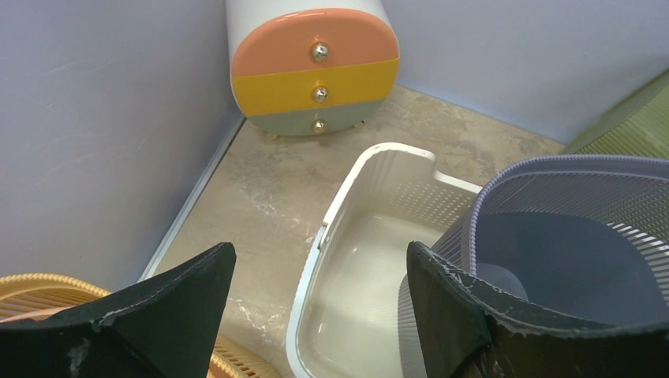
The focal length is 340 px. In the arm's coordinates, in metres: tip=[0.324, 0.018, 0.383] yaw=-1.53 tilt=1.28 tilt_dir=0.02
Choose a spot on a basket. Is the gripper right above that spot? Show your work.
Basket: pixel (400, 202)
Going straight down, the gripper lands at: (315, 319)
Error right in the picture ≈ 0.116 m
Error up in the picture ≈ 0.153 m
Picture right, in the arm's axes = (cos(yaw), sin(yaw)) = (cos(-1.53), sin(-1.53)) = (0.041, -0.999)
Picture up, in the arm's axes = (-sin(yaw), cos(yaw)) = (0.999, 0.041)
Move = error right × picture right + error up × picture up = 0.116 × (0.041, -0.999) + 0.153 × (0.999, 0.041) = (0.158, -0.110) m
Goal = tip + move = (0.324, 0.018) + (0.158, -0.110) = (0.482, -0.092) m
Length of the move = √(0.158² + (-0.110)²) = 0.193 m
Lined up (within 0.02 m)? 0.193 ≥ 0.02, so no
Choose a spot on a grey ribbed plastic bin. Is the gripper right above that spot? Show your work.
Grey ribbed plastic bin: pixel (558, 235)
Going straight down, the gripper lands at: (315, 319)
Error right in the picture ≈ 0.272 m
Error up in the picture ≈ 0.078 m
Picture right, in the arm's axes = (cos(yaw), sin(yaw)) = (cos(-1.53), sin(-1.53)) = (0.041, -0.999)
Picture up, in the arm's axes = (-sin(yaw), cos(yaw)) = (0.999, 0.041)
Move = error right × picture right + error up × picture up = 0.272 × (0.041, -0.999) + 0.078 × (0.999, 0.041) = (0.089, -0.269) m
Goal = tip + move = (0.324, 0.018) + (0.089, -0.269) = (0.413, -0.251) m
Length of the move = √(0.089² + (-0.269)²) = 0.283 m
Lined up (within 0.02 m)? 0.283 ≥ 0.02, so no
